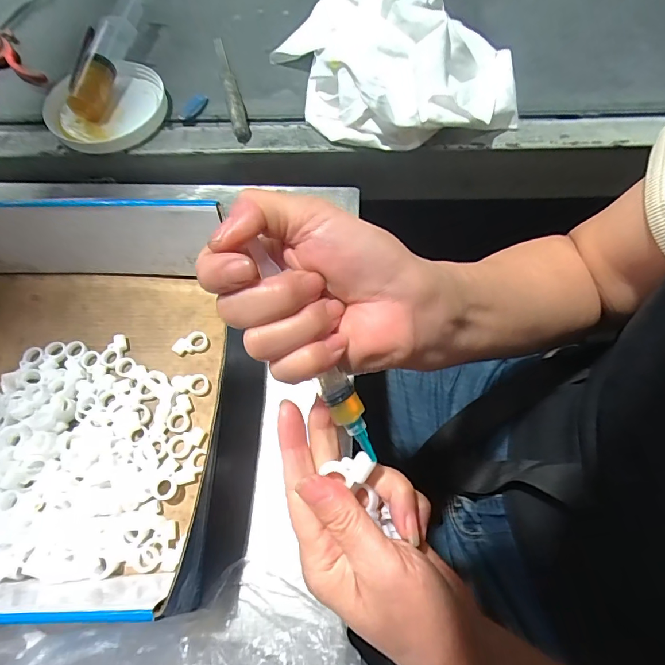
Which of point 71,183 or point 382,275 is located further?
point 71,183

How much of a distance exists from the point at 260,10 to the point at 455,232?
1.341 feet

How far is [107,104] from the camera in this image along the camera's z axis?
0.47 metres

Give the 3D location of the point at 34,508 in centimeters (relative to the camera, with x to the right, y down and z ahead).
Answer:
(-21.7, 12.8, 31.1)

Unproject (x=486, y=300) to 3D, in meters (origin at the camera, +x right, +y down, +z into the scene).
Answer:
(0.086, -0.018, 0.240)

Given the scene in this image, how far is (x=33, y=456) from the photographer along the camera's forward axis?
1.066ft

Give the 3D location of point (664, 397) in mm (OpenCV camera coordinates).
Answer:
(170, 33, 219)

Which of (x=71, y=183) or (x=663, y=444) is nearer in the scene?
(x=663, y=444)

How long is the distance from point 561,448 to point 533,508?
0.172ft

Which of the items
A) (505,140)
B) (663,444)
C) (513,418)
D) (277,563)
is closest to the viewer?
(663,444)

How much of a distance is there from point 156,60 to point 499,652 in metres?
0.65

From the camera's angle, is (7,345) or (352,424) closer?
(352,424)

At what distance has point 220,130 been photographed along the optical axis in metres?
0.48

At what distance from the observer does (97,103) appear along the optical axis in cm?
46.4

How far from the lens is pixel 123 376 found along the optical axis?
369 millimetres

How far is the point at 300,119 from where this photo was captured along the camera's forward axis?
1.607 feet

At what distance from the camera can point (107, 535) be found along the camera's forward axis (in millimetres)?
307

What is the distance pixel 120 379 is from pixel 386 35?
41.5 centimetres

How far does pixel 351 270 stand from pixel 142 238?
10.55 inches

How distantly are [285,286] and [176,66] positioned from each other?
485 millimetres

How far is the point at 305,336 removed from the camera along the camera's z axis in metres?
0.19

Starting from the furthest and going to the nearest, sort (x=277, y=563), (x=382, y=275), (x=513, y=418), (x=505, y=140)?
(x=505, y=140) → (x=513, y=418) → (x=277, y=563) → (x=382, y=275)

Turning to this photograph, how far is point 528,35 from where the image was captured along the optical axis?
52.6 centimetres
